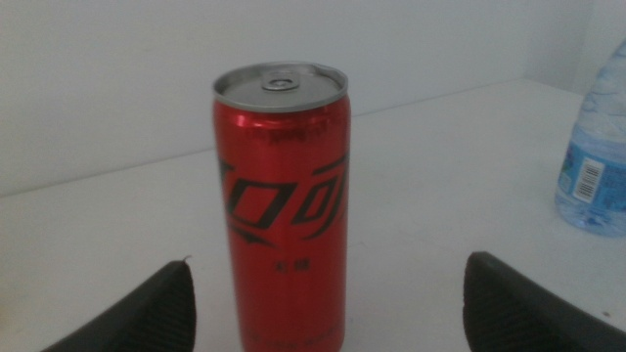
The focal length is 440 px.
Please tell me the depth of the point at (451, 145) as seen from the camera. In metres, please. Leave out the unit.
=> 0.469
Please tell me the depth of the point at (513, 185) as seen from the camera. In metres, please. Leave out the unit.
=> 0.397
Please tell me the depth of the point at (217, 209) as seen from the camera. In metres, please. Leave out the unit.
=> 0.365
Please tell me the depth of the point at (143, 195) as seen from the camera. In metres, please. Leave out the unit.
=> 0.385
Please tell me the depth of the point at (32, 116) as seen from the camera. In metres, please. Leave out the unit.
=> 0.385
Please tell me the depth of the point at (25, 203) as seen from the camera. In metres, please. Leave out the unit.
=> 0.373
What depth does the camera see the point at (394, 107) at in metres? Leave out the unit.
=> 0.589
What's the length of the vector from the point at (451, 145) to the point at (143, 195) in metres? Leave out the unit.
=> 0.308
